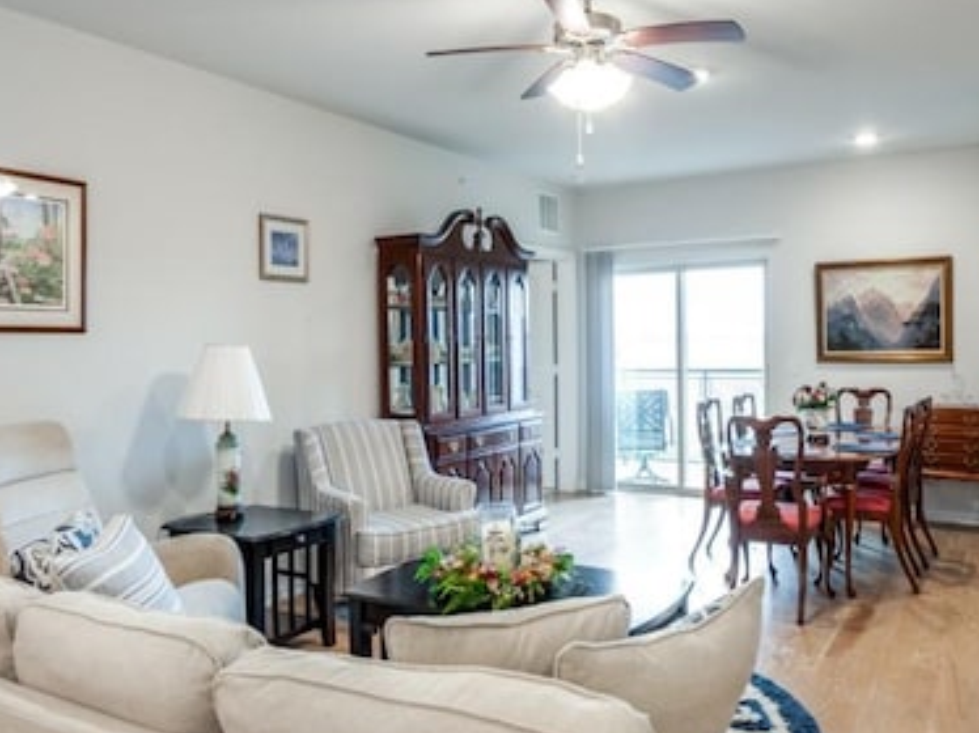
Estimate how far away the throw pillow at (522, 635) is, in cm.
138.4
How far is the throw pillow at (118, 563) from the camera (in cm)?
219.1
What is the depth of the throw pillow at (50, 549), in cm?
218.0
